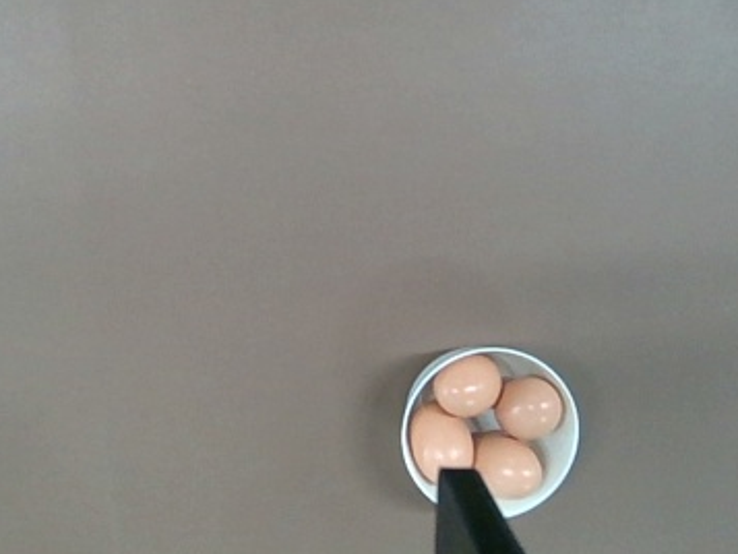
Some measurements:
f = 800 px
Q1. The brown egg @ 437,437 closer than 79 centimetres to the fingertips? Answer yes or no.
A1. yes

Q2. Is the bowl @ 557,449 inside 28 centimetres of the manipulator's finger tips? Answer yes or no.
A2. no

